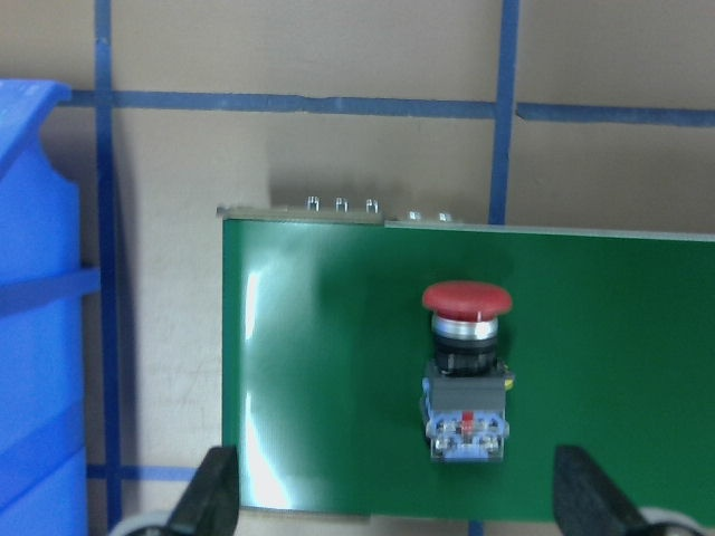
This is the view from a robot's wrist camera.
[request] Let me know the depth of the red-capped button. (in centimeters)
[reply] 24 cm.
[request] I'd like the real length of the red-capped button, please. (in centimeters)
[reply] 4 cm.
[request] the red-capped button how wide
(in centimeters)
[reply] 2 cm.
